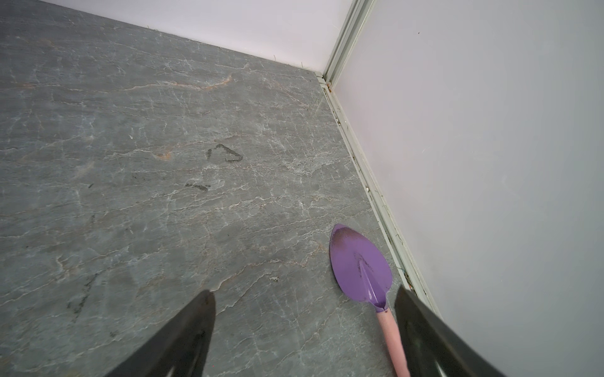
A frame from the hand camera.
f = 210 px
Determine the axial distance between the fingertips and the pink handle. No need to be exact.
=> 81mm
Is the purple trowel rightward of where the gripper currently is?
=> yes
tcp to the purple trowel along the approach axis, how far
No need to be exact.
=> 130mm
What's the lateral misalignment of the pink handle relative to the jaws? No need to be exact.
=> 92mm to the right
